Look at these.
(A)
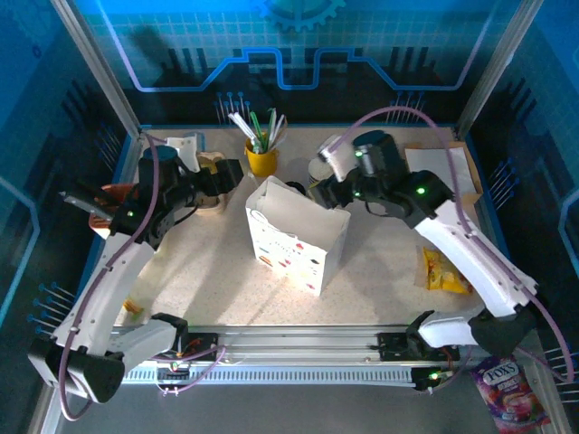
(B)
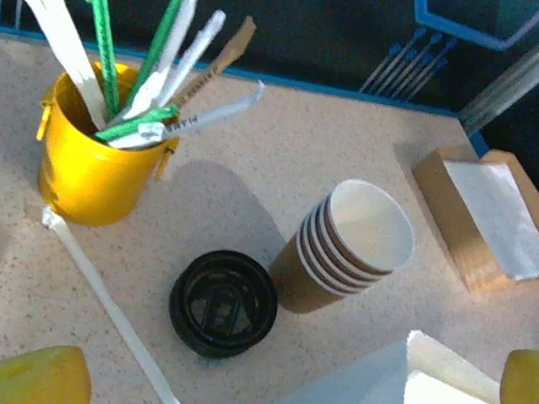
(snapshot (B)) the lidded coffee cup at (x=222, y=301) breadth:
94 mm
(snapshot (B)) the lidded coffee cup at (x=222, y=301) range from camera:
425 mm
